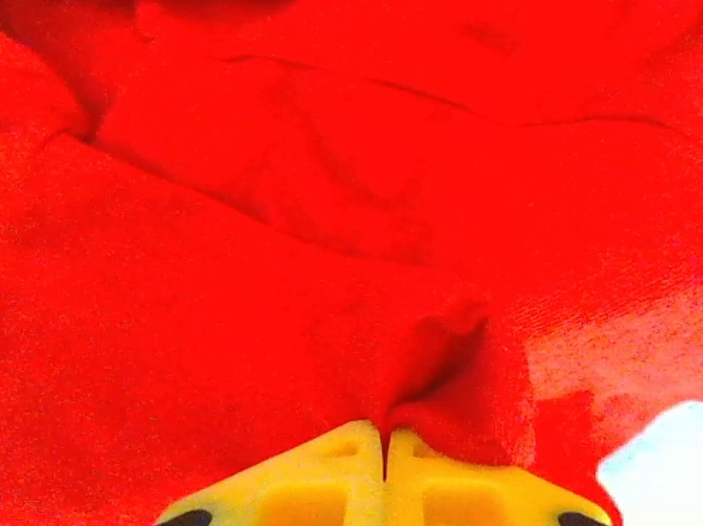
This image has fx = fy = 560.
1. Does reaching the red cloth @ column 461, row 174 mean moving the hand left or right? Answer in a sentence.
Relative to the end effector, the red cloth falls on the right.
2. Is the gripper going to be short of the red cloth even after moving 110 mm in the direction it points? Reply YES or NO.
NO
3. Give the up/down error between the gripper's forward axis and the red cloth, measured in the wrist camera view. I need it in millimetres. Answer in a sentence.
In the tool frame, the up-or-down offset from the tool line to the red cloth is 30 mm up.
